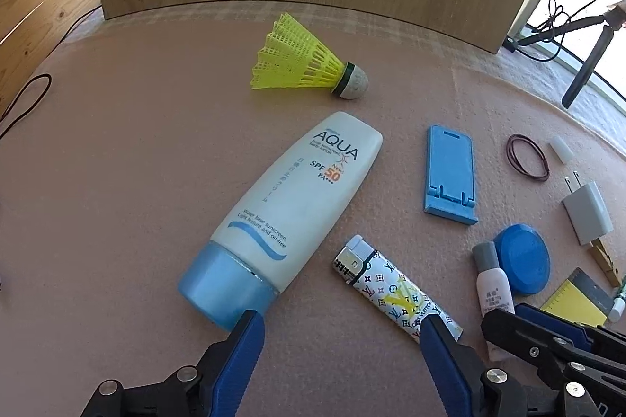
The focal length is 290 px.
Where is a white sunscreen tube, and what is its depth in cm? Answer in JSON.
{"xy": [289, 211], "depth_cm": 13.4}
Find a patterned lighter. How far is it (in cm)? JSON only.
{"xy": [395, 289], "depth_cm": 14.6}
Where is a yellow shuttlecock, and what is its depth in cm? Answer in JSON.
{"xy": [309, 57], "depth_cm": 16.4}
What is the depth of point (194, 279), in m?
0.12
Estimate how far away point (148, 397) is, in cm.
6.2
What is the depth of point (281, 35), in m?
0.15
